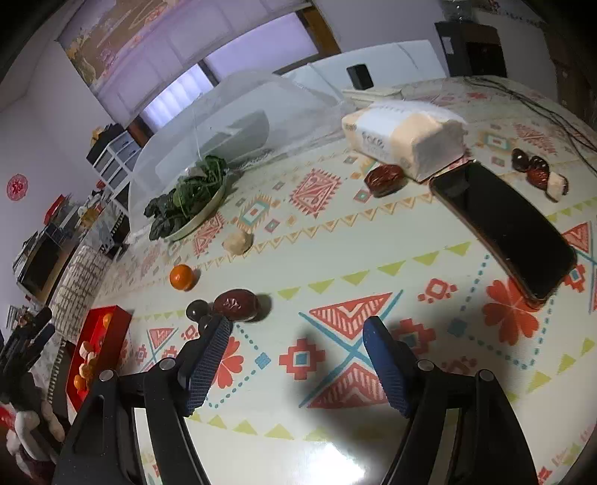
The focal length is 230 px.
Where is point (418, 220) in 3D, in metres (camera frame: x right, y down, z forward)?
(0.111, -0.033, 0.183)

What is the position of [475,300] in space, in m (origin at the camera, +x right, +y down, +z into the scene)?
(0.125, 0.030, 0.120)

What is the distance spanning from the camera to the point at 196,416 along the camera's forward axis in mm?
158

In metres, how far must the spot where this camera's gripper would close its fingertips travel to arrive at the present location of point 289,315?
0.060

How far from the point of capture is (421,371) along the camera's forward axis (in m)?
0.066

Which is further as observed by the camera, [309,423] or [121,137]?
[121,137]

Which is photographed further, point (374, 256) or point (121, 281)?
point (121, 281)

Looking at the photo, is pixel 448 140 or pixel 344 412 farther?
pixel 448 140

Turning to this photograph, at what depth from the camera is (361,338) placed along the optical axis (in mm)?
147

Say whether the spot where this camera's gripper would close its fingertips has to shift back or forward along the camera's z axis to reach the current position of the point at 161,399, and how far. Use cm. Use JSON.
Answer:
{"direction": "back", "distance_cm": 7.6}

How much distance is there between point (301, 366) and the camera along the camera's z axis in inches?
6.08

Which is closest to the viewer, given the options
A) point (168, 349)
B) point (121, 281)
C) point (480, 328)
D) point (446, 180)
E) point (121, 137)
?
point (480, 328)

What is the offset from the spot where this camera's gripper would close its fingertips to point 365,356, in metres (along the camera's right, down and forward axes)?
(0.046, 0.030, 0.010)

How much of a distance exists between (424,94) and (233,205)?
0.475 m

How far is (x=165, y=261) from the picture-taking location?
0.365 metres

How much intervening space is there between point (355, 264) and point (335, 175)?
0.479 feet

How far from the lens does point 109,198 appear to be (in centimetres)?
129.1

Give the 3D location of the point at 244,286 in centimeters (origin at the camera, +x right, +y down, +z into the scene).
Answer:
(-5.2, 3.0, 23.2)

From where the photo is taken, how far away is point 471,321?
0.377 ft

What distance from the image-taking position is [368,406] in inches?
4.59

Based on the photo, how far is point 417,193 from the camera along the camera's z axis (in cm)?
20.1

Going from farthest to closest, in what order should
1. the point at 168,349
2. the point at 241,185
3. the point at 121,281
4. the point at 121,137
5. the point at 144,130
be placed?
the point at 144,130 > the point at 121,137 > the point at 121,281 > the point at 241,185 > the point at 168,349

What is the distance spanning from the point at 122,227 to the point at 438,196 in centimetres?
190.8

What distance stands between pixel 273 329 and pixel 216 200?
280 millimetres

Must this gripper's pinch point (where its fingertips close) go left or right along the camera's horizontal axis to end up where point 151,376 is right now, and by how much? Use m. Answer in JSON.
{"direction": "left", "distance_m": 0.053}

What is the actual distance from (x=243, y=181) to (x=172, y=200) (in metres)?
0.139

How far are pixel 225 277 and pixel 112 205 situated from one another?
1.742m
